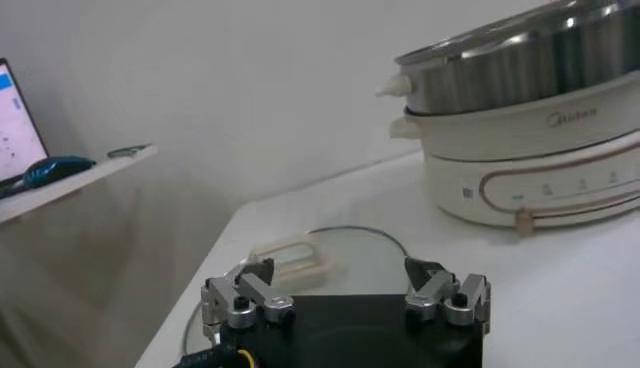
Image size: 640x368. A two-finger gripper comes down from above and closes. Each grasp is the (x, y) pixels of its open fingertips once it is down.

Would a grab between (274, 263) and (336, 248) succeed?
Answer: Yes

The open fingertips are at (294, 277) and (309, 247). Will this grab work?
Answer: Yes

